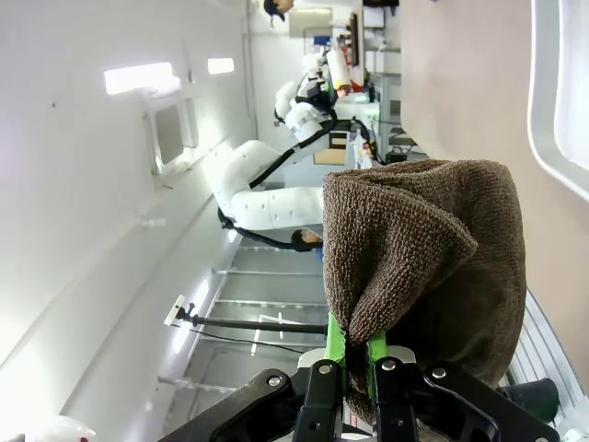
viewer distance to the point at x=112, y=290 (centimeters): 223
viewer distance to the point at x=317, y=17 (centimeters): 505
viewer distance to the point at x=203, y=121 (centimeters): 380
viewer distance to the point at x=379, y=413 (centimeters): 8
viewer distance to the point at x=52, y=211 (centimeters): 166
viewer distance to the point at x=213, y=362 (centimeters): 332
the point at x=170, y=370 depth value (centimeters): 301
